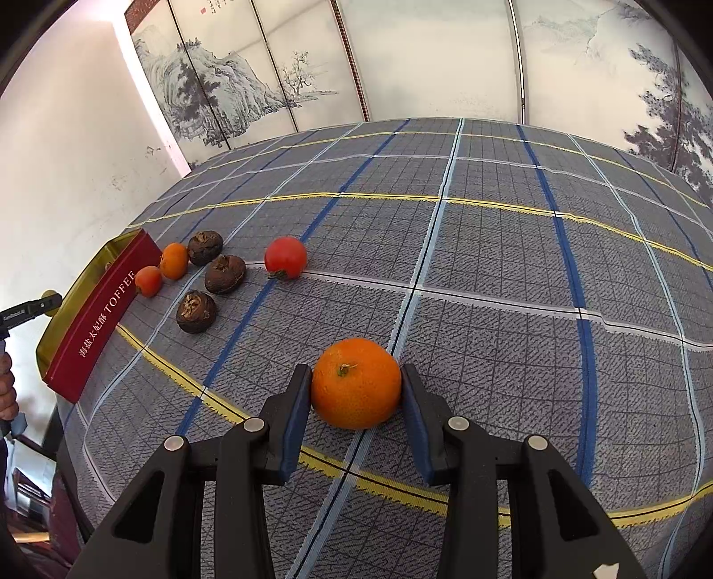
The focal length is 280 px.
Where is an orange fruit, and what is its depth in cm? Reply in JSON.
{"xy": [355, 377], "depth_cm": 10.1}
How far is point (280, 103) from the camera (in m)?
0.97
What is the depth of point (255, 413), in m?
0.13
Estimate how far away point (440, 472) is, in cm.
6.1
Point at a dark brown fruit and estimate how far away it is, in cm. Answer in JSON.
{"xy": [206, 244], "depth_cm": 23.5}
